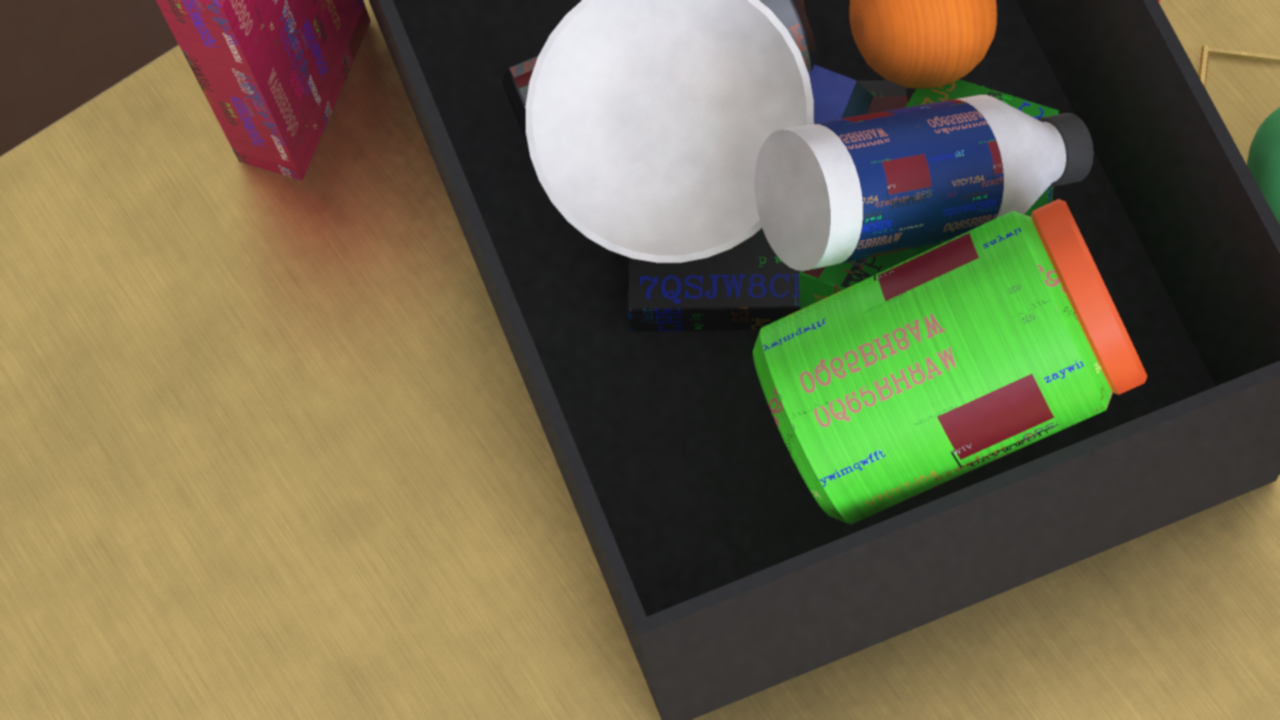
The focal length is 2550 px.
[INFO] the jar at (x=945, y=362) distance from viewpoint: 97.7 centimeters
[INFO] est. distance the jar at (x=945, y=362) to the bottle at (x=908, y=177): 8.7 centimeters
[INFO] the bottle at (x=908, y=177) distance to camera: 102.2 centimeters
[INFO] point (x=963, y=255) distance to camera: 99.2 centimeters
[INFO] foreground pick, point (x=786, y=46) vs point (x=528, y=2): point (x=786, y=46)
[INFO] excess range of point (x=462, y=485) relative to point (x=913, y=200): 16.3 centimeters
